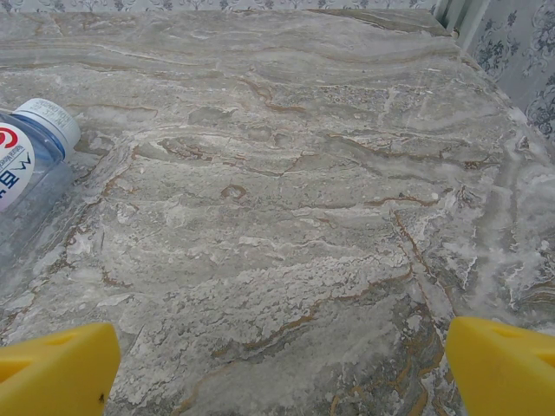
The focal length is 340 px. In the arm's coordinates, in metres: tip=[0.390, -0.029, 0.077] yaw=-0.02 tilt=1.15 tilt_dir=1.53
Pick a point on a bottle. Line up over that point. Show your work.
Bottle: pixel (39, 133)
Spot straight below the gripper: (277, 389)
Gap right in the picture ≈ -0.117 m
Gap up in the picture ≈ 0.103 m
Picture right, in the arm's axes = (cos(yaw), sin(yaw)) = (cos(-0.02), sin(-0.02)) = (1.000, -0.020)
Picture up, in the arm's axes = (-sin(yaw), cos(yaw)) = (0.020, 1.000)
Move = gap right × picture right + gap up × picture up = -0.117 × (1.000, -0.020) + 0.103 × (0.020, 1.000) = (-0.115, 0.105) m
New position = tip + move = (0.390, -0.029) + (-0.115, 0.105) = (0.275, 0.076) m
Distance to move = √((-0.115)² + 0.105²) = 0.156 m
Lined up already (within 0.02 m)? 0.156 ≥ 0.02, so no
